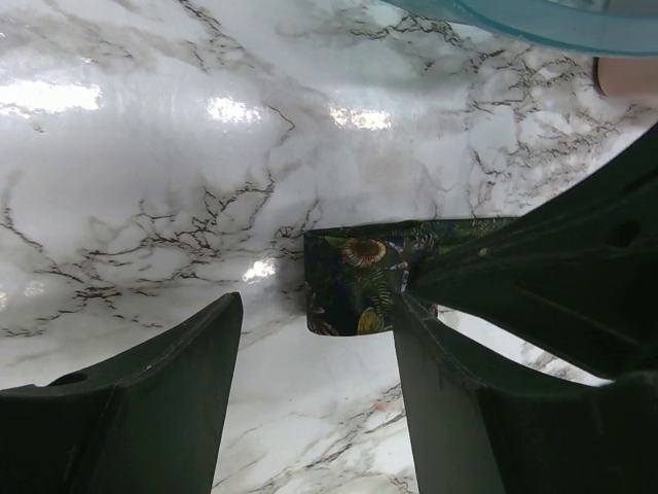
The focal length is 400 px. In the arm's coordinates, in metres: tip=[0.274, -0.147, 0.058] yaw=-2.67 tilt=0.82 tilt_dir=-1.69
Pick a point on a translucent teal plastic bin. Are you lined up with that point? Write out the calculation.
Translucent teal plastic bin: at (609, 28)
Spot straight below the gripper: (268, 274)
Error right in the picture ≈ 0.093 m
Error up in the picture ≈ 0.095 m
Picture right, in the arm's axes = (cos(yaw), sin(yaw)) = (cos(-2.67), sin(-2.67)) = (-0.891, -0.454)
Picture up, in the arm's axes = (-sin(yaw), cos(yaw)) = (0.454, -0.891)
Move = error right × picture right + error up × picture up = 0.093 × (-0.891, -0.454) + 0.095 × (0.454, -0.891) = (-0.040, -0.127) m
New position = tip + move = (0.274, -0.147) + (-0.040, -0.127) = (0.234, -0.274) m
Length of the move = √((-0.040)² + (-0.127)²) = 0.133 m
Lined up (within 0.02 m)? 0.133 ≥ 0.02, so no
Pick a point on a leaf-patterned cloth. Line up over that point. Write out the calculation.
Leaf-patterned cloth: at (357, 267)
Spot straight below the gripper: (268, 274)
Error right in the picture ≈ 0.025 m
Error up in the picture ≈ 0.007 m
Picture right, in the arm's axes = (cos(yaw), sin(yaw)) = (cos(-2.67), sin(-2.67)) = (-0.891, -0.454)
Picture up, in the arm's axes = (-sin(yaw), cos(yaw)) = (0.454, -0.891)
Move = error right × picture right + error up × picture up = 0.025 × (-0.891, -0.454) + 0.007 × (0.454, -0.891) = (-0.019, -0.018) m
New position = tip + move = (0.274, -0.147) + (-0.019, -0.018) = (0.255, -0.165) m
Length of the move = √((-0.019)² + (-0.018)²) = 0.026 m
Lined up before moving (within 0.02 m)? 0.026 ≥ 0.02, so no
